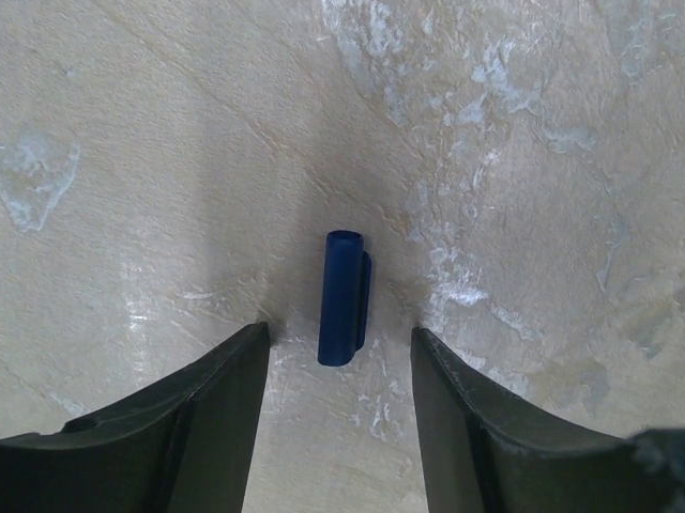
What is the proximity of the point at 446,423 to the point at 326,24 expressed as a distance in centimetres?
10.1

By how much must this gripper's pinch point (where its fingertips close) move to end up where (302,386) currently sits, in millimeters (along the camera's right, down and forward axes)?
(-12, 19, 10)

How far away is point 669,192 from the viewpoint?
0.436 feet

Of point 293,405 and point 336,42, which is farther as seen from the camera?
point 293,405

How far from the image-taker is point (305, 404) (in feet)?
0.529

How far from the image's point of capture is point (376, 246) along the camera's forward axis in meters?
0.140

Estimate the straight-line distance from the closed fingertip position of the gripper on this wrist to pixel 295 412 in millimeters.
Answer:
36

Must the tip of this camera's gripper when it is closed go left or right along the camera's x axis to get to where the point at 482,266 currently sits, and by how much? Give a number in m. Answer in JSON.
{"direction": "right", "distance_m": 0.045}

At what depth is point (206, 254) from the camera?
14.2cm

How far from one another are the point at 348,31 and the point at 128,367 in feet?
0.414

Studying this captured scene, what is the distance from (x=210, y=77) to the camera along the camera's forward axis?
0.408 ft

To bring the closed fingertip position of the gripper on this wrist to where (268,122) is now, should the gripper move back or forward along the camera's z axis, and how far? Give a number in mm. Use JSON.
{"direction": "back", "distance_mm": 20}

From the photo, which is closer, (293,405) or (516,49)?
(516,49)

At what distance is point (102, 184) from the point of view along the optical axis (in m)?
0.135

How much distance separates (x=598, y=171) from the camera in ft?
0.431

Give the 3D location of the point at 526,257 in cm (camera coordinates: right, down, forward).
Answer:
(5.7, 0.0, 14.1)

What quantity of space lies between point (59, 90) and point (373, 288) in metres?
0.103

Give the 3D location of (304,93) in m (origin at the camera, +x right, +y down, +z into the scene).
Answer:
(-0.010, -0.044, 0.125)

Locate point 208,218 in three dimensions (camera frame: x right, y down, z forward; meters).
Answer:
(-0.040, -0.011, 0.138)

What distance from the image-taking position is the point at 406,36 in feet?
0.393

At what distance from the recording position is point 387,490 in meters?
0.175

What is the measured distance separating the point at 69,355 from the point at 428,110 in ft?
0.456

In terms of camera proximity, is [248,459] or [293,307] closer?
[248,459]

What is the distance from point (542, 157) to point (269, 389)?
0.378ft

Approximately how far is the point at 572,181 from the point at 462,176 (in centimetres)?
3.3
